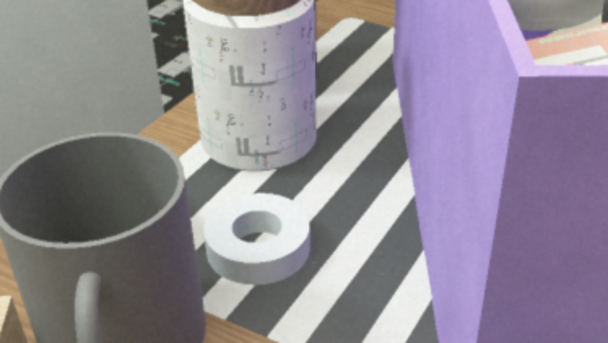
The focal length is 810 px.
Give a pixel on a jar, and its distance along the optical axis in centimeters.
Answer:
[252, 56], 52.7 centimeters

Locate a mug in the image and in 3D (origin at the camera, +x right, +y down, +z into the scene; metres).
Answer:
(117, 269), at (-0.086, 0.046, 0.383)

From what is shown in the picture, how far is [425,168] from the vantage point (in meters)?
0.507

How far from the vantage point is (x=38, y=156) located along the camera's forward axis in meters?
0.430

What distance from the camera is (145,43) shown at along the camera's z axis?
3.830 ft

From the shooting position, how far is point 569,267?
0.319 metres

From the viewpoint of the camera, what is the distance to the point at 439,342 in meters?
0.455
